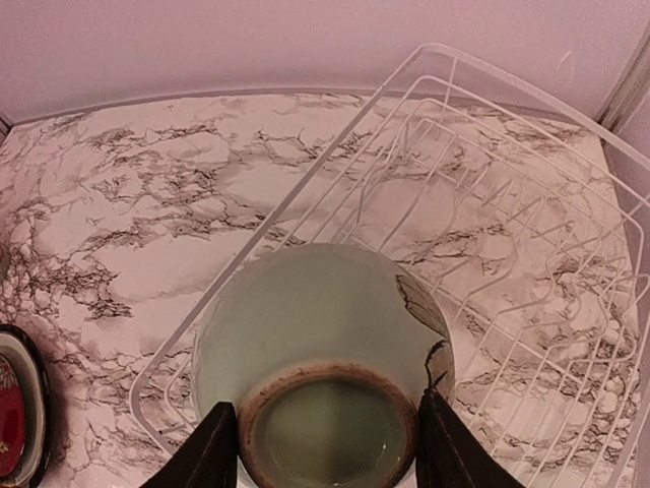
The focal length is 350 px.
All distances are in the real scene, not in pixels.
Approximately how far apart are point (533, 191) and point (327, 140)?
9.75 inches

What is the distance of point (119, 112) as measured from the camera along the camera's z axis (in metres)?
0.486

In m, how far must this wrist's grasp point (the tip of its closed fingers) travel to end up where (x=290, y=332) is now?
0.027

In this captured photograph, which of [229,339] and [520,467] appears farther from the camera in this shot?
[520,467]

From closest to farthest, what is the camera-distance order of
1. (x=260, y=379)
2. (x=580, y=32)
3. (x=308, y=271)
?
(x=260, y=379), (x=308, y=271), (x=580, y=32)

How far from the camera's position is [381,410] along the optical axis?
8.8cm

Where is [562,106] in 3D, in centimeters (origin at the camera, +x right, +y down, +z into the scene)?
(34.5, -19.0, 38.2)

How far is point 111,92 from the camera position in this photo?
49.6cm

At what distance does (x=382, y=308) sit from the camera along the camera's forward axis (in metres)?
0.109

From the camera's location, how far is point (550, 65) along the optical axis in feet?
1.098

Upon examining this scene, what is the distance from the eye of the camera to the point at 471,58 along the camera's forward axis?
363 millimetres

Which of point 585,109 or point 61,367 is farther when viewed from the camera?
point 585,109

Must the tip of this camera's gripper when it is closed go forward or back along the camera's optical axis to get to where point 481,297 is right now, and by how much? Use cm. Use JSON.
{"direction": "forward", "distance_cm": 21.0}

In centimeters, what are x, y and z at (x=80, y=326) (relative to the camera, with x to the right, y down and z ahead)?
(-27.5, 9.9, 33.6)

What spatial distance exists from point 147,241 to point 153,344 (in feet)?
0.394

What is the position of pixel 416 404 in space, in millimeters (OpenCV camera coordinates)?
(29, 46, 90)

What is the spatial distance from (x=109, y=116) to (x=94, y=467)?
511 mm

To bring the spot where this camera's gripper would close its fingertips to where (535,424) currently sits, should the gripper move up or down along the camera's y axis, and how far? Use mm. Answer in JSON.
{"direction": "down", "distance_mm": 115}

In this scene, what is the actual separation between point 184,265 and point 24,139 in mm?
535

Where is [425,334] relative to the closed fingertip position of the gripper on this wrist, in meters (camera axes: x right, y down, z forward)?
(0.034, -0.022, 0.014)

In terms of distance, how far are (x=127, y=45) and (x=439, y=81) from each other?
44.4 cm

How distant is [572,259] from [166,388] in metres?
0.437

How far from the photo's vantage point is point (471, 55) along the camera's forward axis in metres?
0.361

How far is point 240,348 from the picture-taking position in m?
0.103

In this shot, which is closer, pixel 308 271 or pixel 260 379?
pixel 260 379

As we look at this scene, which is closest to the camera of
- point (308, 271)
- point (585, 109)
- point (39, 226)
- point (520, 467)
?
point (308, 271)

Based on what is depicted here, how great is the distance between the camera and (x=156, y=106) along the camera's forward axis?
1.556 feet
